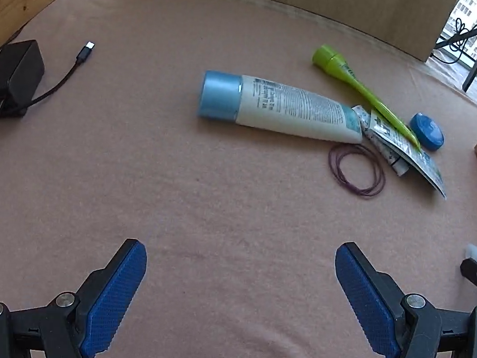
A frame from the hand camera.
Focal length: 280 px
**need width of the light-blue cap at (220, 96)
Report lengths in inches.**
1.1 inches.

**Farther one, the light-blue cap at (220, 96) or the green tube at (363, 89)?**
The green tube.

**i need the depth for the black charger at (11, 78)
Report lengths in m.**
0.149 metres.

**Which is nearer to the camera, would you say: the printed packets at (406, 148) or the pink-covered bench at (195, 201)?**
The pink-covered bench.

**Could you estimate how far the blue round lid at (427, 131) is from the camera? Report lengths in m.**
0.261 metres.

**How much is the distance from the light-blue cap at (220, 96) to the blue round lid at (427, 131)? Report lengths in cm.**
23.6 centimetres.

